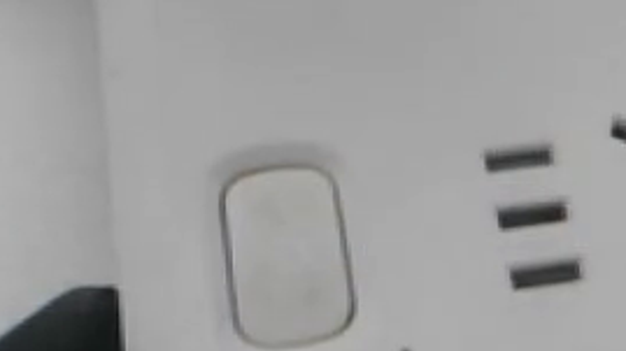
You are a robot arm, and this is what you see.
**Question:** If the switch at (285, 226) is to end up where the power strip is now, must it go left or right in the camera view?
**Answer:** right

**Question:** Were the photo reflected across its vertical midline, where would the power strip end up, right or left?
**Answer:** left

